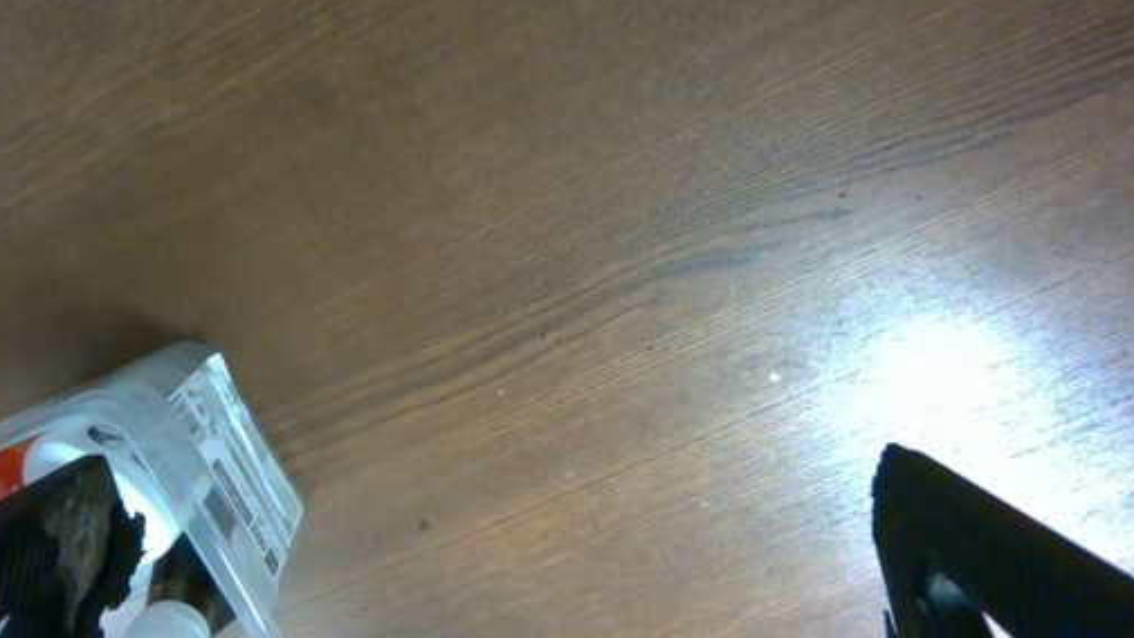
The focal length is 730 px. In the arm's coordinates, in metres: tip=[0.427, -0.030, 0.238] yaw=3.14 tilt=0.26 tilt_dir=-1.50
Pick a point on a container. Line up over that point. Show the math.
Container: pixel (158, 416)
Going straight down, the gripper lands at: (482, 215)
Error right in the picture ≈ -0.122 m
Error up in the picture ≈ -0.065 m
Picture right, in the arm's axes = (cos(yaw), sin(yaw)) = (cos(3.14), sin(3.14)) = (-1.000, 0.002)
Picture up, in the arm's axes = (-sin(yaw), cos(yaw)) = (-0.002, -1.000)
Move = error right · picture right + error up · picture up = -0.122 · (-1.000, 0.002) + (-0.065) · (-0.002, -1.000) = (0.122, 0.065) m
Target = tip + move = (0.427, -0.030) + (0.122, 0.065) = (0.549, 0.035) m
Distance to move = √(0.122² + 0.065²) = 0.138 m
Lined up already (within 0.02 m)? 0.138 ≥ 0.02, so no
